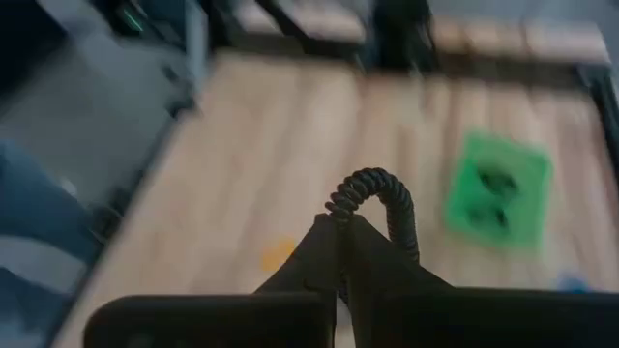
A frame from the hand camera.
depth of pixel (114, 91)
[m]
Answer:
approx. 1.887m
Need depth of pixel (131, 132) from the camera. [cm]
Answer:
approx. 170.5cm
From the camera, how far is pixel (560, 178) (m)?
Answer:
approx. 0.479m
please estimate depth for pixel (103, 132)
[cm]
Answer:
approx. 172.7cm
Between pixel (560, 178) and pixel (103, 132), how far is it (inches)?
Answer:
approx. 78.0in
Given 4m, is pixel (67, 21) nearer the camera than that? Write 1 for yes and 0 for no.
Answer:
1
